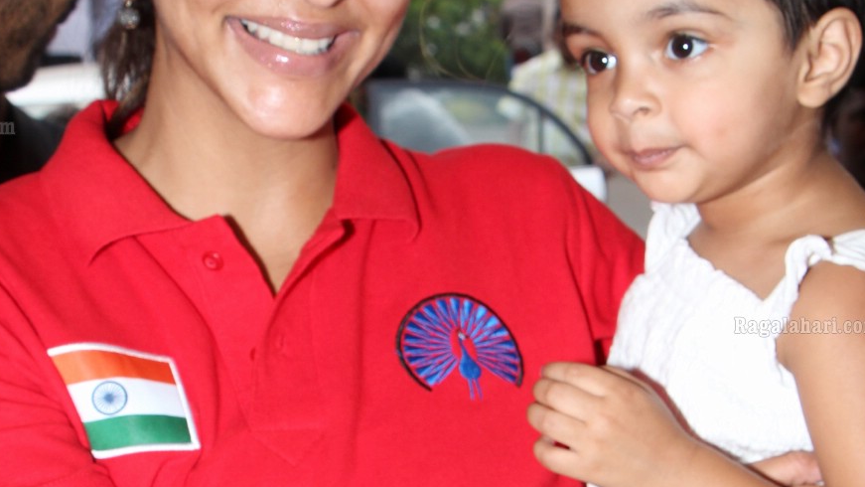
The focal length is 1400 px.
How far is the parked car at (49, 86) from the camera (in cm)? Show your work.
Edges: (6, 99), (102, 80)
Real span ≈ 40.9 cm
Apparent span = √((102 - 6)² + (99 - 80)²) = 98 px
Distance from the camera = focal length · real span / apparent span = 1400 · 40.9 / 98 = 584.3 cm
